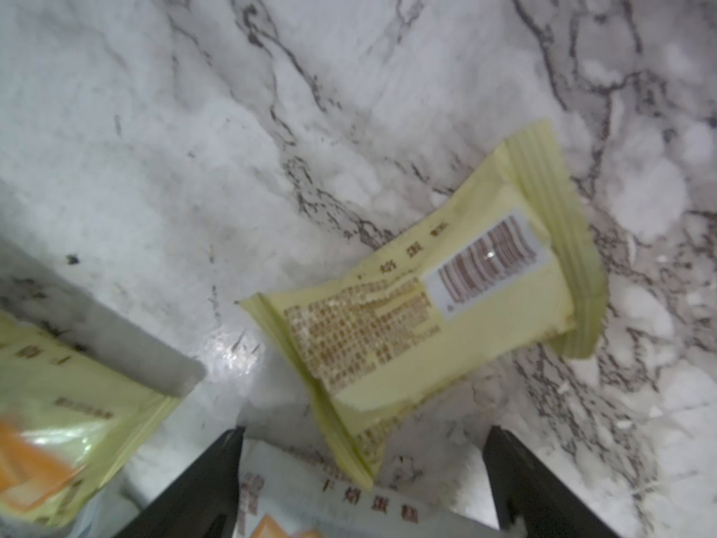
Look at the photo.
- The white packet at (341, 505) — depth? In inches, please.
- The white packet at (341, 505) sits about 3.0 inches away.
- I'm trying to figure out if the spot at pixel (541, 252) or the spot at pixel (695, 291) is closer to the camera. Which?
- That's the spot at pixel (541, 252).
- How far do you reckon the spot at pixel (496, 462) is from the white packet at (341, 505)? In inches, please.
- Roughly 1.7 inches.
